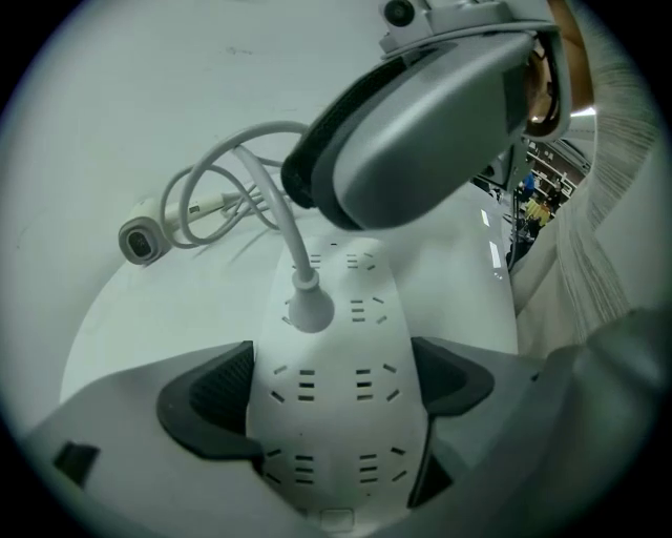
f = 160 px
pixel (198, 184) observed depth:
25.1 centimetres
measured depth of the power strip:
8.5 centimetres
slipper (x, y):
can't see any slipper
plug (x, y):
(307, 312)
